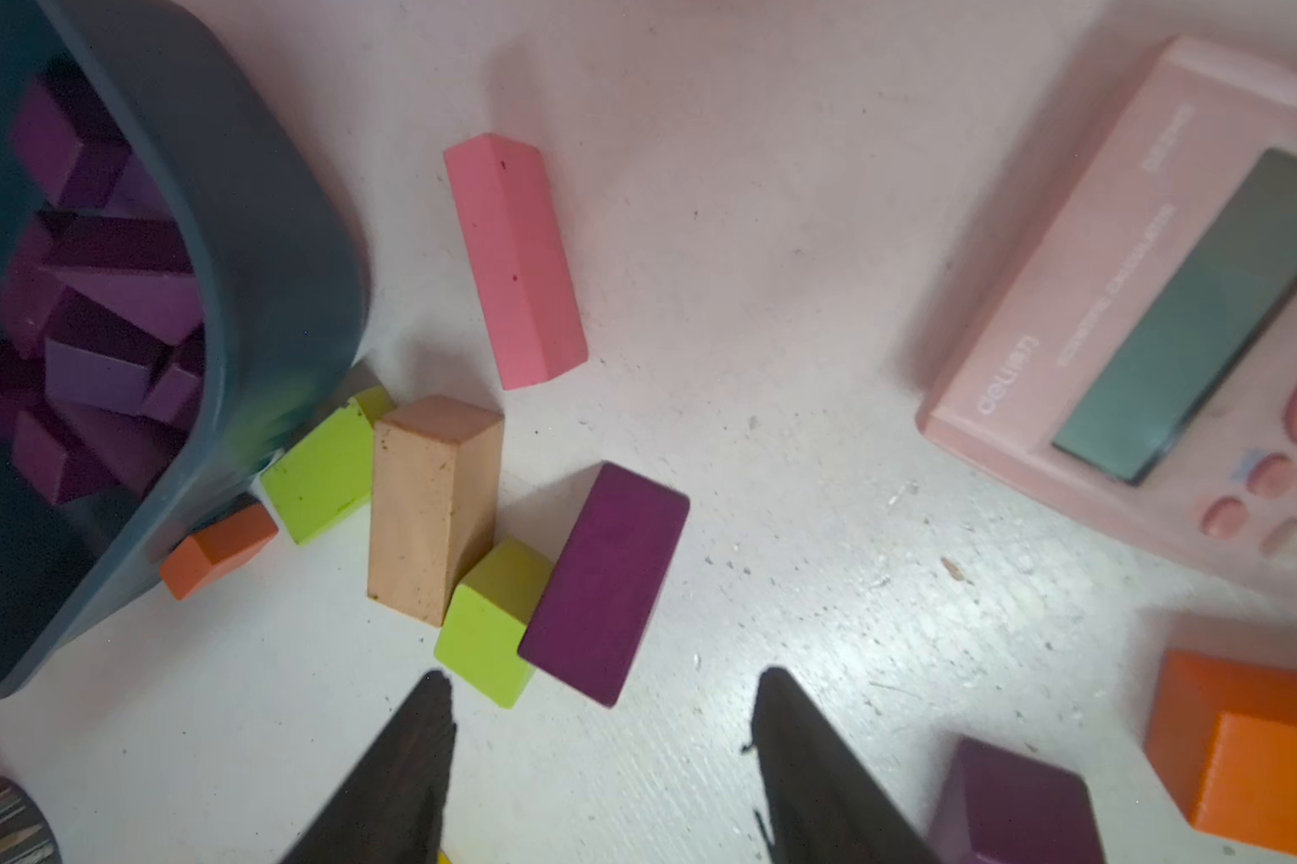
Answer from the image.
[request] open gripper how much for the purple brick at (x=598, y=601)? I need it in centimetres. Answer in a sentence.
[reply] To grasp the purple brick at (x=598, y=601), the gripper must open about 2.9 centimetres.
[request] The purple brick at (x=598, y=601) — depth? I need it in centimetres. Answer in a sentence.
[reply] From the lens, the purple brick at (x=598, y=601) is about 15.7 centimetres away.
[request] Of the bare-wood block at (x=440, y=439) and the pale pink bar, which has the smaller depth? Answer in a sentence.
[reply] Comparing the bare-wood block at (x=440, y=439) and the pale pink bar, the smaller distance from the camera belongs to the pale pink bar.
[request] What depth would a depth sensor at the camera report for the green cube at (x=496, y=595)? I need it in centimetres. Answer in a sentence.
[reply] The green cube at (x=496, y=595) is at a depth of 17.4 centimetres.
